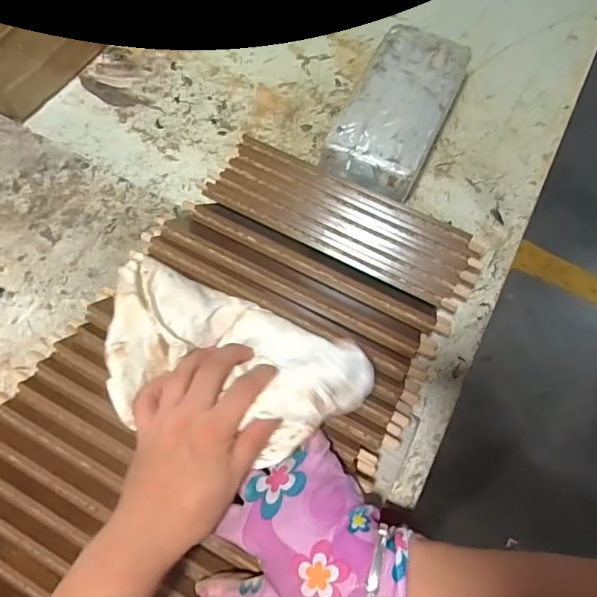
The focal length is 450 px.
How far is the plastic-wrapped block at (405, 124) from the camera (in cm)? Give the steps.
Edges: (432, 33), (360, 186)
True size ≈ 19.5 cm
Apparent size = √((432 − 360)² + (186 − 33)²) = 169 px
Depth = focal length × true size ÷ apparent size = 450 × 19.5 ÷ 169 = 51.9 cm
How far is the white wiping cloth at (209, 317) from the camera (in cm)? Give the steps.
Edges: (116, 283), (372, 392)
True size ≈ 20.9 cm
Apparent size = √((372 − 116)² + (392 − 283)²) = 278 px
Depth = focal length × true size ÷ apparent size = 450 × 20.9 ÷ 278 = 33.8 cm
